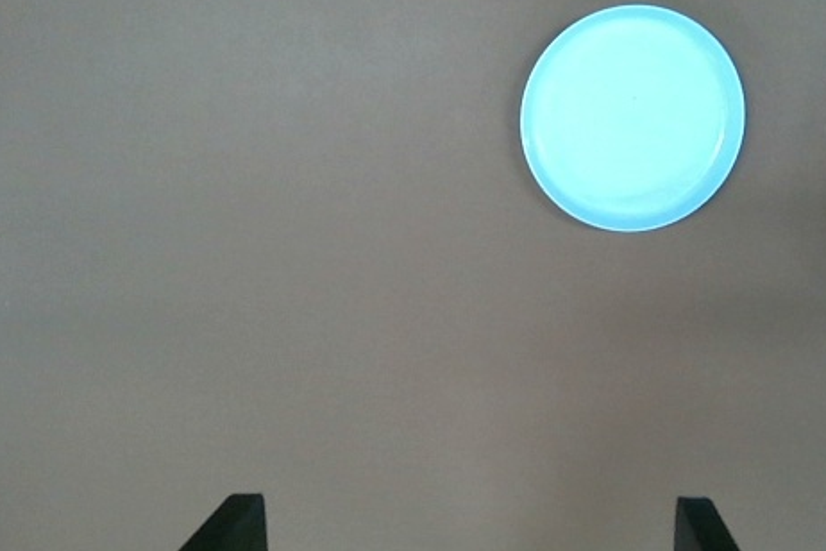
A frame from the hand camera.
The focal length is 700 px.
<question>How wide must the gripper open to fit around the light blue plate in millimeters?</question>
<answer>183</answer>
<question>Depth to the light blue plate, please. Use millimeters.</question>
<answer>585</answer>
